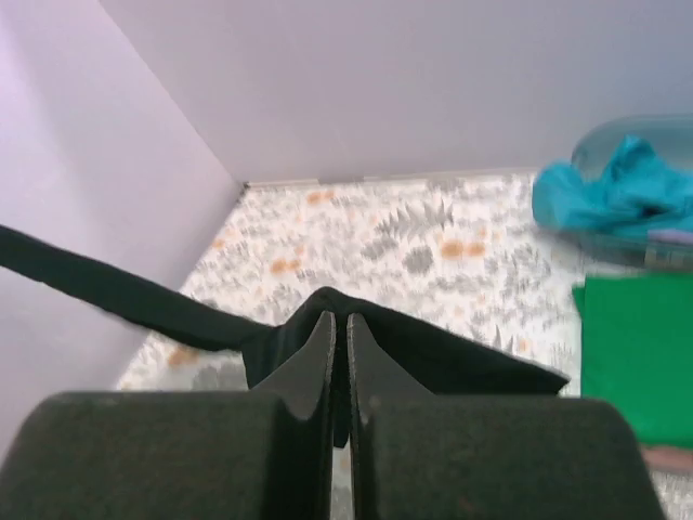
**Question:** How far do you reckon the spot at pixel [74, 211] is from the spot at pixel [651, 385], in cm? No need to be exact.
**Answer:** Looks like 95 cm.

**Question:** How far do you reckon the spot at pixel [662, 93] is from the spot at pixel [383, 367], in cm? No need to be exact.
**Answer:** Looks like 74 cm.

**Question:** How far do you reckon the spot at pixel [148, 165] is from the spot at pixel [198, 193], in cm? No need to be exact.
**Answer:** Looks like 15 cm.

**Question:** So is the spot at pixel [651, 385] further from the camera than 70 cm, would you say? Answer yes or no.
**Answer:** No.

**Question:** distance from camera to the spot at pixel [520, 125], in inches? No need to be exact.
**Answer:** Depth: 29 in.

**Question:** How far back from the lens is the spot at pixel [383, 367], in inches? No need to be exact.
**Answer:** About 4 in.

